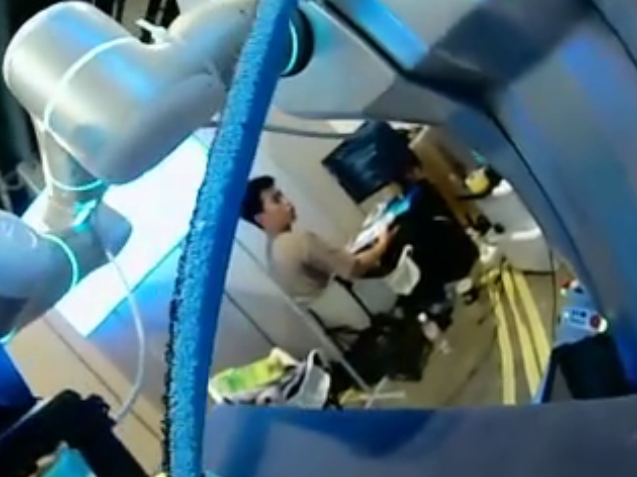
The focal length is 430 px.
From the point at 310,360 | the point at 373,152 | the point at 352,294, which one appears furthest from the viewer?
the point at 373,152

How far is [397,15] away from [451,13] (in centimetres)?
5.3

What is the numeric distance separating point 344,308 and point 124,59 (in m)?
1.79

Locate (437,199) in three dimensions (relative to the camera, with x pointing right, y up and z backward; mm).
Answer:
(716, 246, -2476)

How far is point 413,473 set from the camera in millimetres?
354

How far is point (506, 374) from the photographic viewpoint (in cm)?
149.5

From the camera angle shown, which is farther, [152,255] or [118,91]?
[152,255]

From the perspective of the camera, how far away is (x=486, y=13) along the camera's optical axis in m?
0.31

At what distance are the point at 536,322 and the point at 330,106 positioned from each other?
1.48 meters

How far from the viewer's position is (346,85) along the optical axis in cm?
51.2

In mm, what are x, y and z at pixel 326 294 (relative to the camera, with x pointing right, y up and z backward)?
(39, -253, -1975)

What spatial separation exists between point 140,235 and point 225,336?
0.70m

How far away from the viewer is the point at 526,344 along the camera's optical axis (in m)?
1.55

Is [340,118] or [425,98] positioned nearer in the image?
[425,98]

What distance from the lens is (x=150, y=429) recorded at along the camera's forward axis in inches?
76.37

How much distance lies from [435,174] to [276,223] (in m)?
1.20

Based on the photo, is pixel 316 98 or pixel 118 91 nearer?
pixel 118 91

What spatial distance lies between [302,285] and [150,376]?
3.055 ft

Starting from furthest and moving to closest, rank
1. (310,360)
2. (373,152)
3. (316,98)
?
(373,152) > (310,360) > (316,98)

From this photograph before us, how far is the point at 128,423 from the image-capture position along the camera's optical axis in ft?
6.23

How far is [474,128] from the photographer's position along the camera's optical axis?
555mm

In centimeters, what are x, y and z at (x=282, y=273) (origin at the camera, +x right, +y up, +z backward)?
(-16.4, -15.9, -191.9)

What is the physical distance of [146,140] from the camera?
0.34 metres
